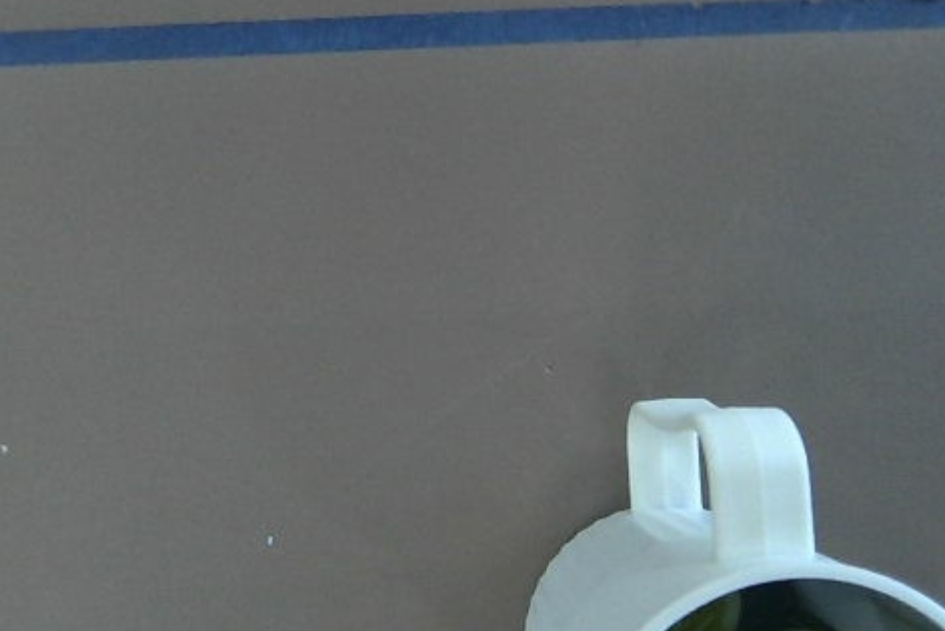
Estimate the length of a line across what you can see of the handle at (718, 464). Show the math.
Actual span ≈ 3.0 cm
Endpoints: (714, 405), (725, 561)
Span in the image = √((725 - 714)² + (561 - 405)²) = 156 px
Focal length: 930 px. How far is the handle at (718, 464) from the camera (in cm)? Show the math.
Distance from the camera = focal length · actual span / span in the image = 930 · 3.0 / 156 = 17.9 cm
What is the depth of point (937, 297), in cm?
25.9
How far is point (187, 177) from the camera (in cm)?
26.1
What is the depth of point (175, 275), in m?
0.26
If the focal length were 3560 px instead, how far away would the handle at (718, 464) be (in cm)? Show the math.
Distance from the camera = focal length · actual span / span in the image = 3560 · 3.0 / 156 = 68.5 cm
